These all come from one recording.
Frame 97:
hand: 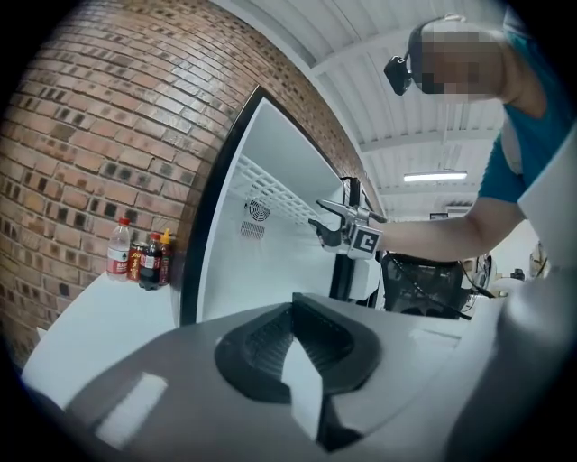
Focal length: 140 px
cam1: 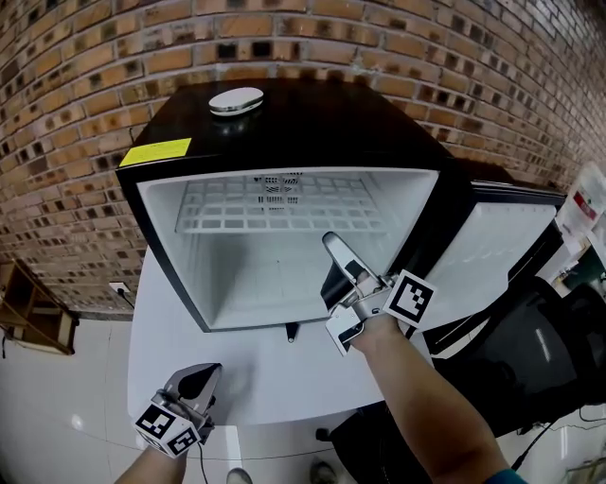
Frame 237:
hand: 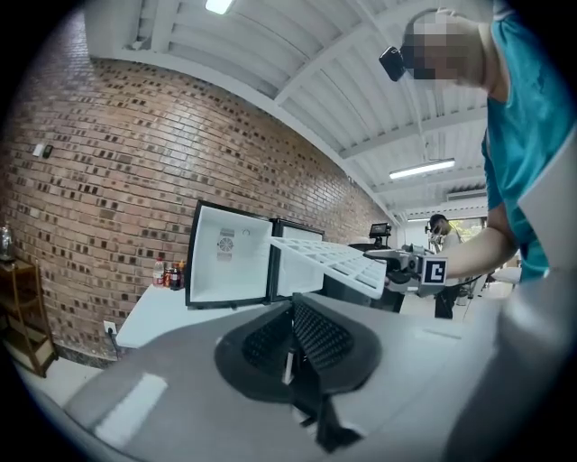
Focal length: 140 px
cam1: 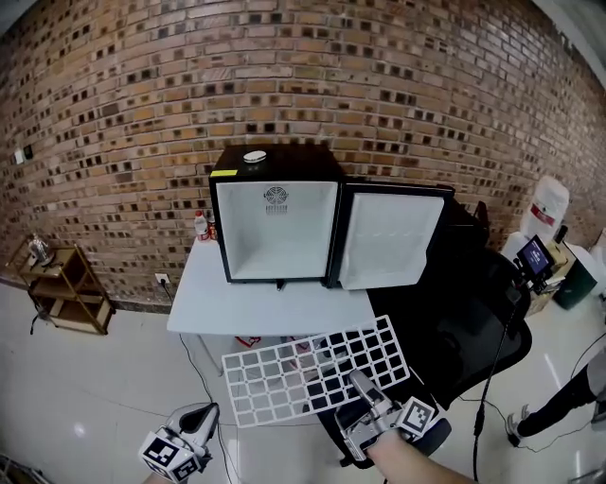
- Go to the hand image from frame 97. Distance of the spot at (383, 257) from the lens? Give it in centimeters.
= 63.5
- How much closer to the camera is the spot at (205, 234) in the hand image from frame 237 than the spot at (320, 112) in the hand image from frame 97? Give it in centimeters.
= 30.2
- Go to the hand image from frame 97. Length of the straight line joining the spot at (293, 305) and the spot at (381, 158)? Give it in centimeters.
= 313.9
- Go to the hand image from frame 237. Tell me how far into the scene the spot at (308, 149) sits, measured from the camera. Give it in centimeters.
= 155.4
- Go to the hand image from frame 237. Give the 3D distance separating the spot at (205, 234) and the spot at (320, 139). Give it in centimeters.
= 194.7
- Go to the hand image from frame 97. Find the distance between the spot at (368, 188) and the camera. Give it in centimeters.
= 219.1
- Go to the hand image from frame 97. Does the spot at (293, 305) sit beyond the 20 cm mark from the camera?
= No.
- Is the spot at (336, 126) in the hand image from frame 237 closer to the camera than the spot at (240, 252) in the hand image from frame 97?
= No.
